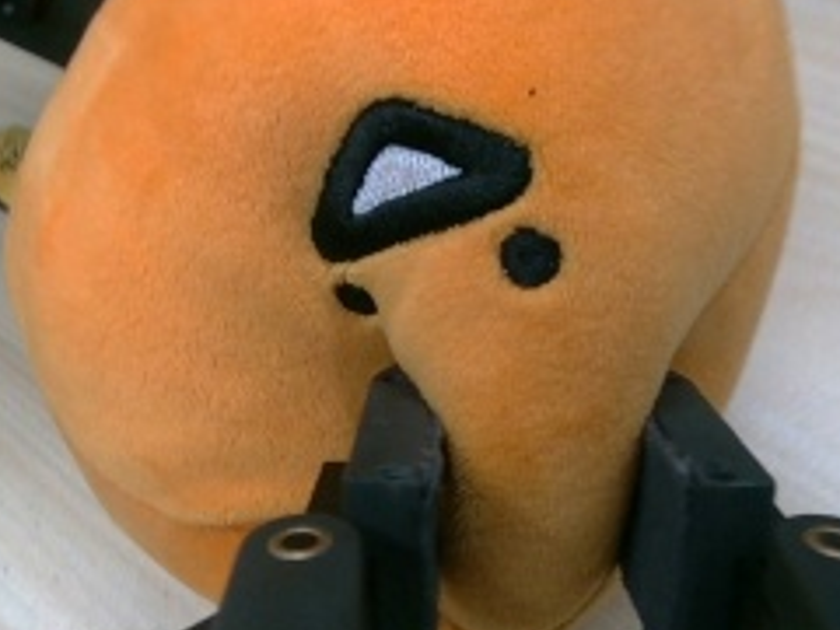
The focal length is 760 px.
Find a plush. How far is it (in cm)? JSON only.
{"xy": [421, 162], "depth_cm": 7.5}
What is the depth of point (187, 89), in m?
0.086
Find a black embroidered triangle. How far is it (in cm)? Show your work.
Position in the image: (474, 173)
Edge pixels: (320, 196), (500, 136)
Apparent size = √((500 - 320)² + (196 - 136)²) = 190 px
True size ≈ 1.9 cm
Depth = focal length · true size / apparent size = 760 · 1.9 / 190 = 7.6 cm
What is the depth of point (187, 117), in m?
0.087
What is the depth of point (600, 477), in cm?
8.4
